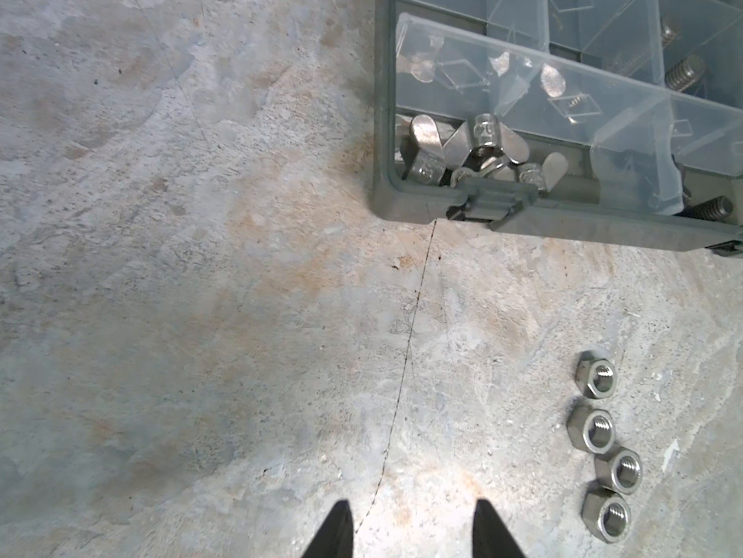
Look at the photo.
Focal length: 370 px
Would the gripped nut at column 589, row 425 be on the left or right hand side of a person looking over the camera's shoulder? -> Right.
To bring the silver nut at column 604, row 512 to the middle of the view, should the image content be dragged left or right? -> Left.
